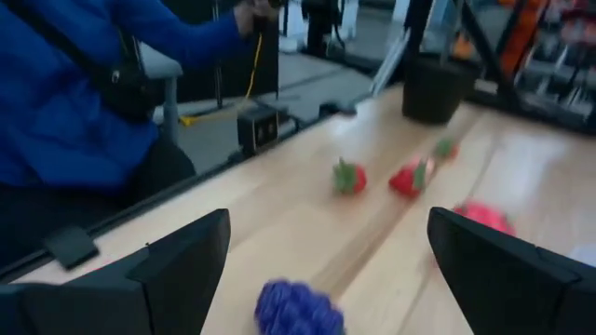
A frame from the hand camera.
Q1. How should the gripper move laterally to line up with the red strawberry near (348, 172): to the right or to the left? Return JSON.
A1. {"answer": "right"}

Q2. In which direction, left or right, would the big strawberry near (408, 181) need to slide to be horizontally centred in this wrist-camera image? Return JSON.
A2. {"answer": "left"}

